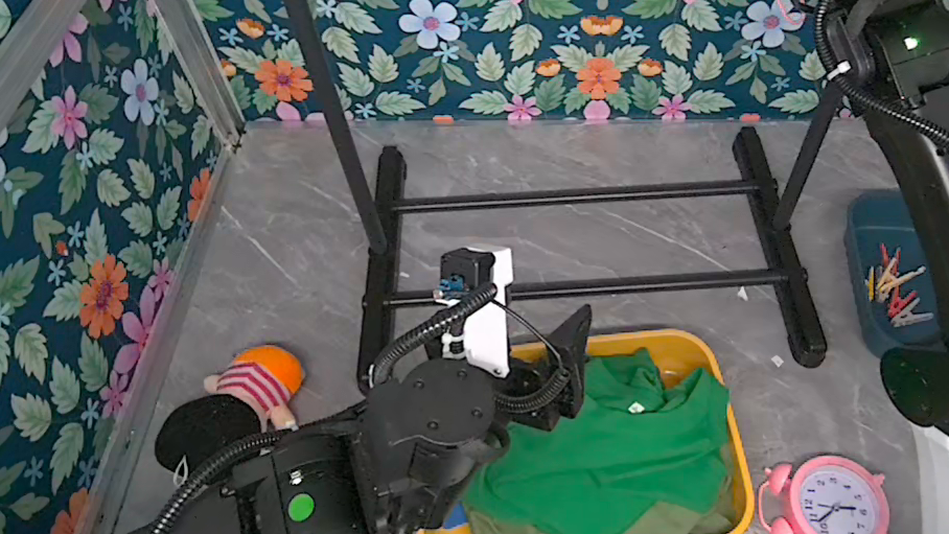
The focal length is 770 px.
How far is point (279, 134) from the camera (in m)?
1.25
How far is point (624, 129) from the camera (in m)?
1.25
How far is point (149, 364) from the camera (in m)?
1.02
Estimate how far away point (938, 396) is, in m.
0.56
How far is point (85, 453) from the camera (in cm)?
90.9
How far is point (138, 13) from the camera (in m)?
1.02
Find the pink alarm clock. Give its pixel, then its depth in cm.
(810, 509), 83.1 cm
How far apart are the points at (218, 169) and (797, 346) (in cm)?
92.1
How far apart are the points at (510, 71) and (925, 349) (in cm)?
76.8
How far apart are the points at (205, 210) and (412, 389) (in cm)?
87.5
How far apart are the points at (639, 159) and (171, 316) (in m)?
0.71
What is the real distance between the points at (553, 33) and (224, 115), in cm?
54.3
